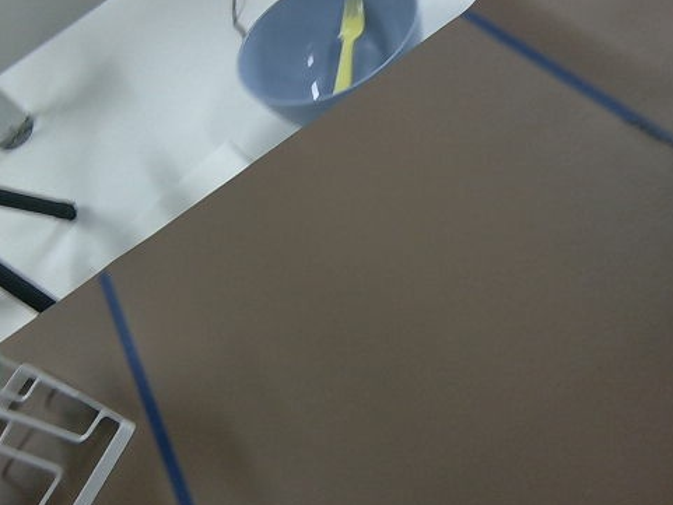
(1) Estimate the camera's range to point (624, 302).
Options: 0.382 m | 0.240 m
Solution: 0.382 m
(2) how far between point (442, 175) and point (386, 65)
Options: 0.143 m | 0.069 m | 0.034 m
Solution: 0.143 m
(3) I wonder if point (164, 449) is further away from the camera than point (386, 65).
Options: No | Yes
Solution: No
(4) Compute the depth of point (66, 364) in camera coordinates.
Options: 0.358 m | 0.527 m
Solution: 0.527 m
(5) Let me check the distance from point (164, 449) to point (624, 302).
Options: 0.314 m | 0.622 m
Solution: 0.314 m
